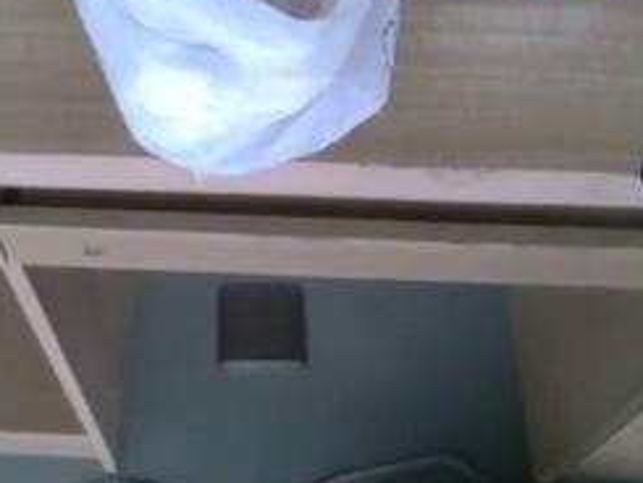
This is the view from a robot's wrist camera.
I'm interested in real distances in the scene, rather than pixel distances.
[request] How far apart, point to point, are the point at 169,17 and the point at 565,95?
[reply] 22.2 centimeters or so.
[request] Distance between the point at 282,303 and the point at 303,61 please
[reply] I get 84.2 centimeters.
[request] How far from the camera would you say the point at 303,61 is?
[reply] Estimated at 32.9 centimeters.
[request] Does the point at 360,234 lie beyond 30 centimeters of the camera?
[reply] yep
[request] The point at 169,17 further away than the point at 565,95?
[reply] nope
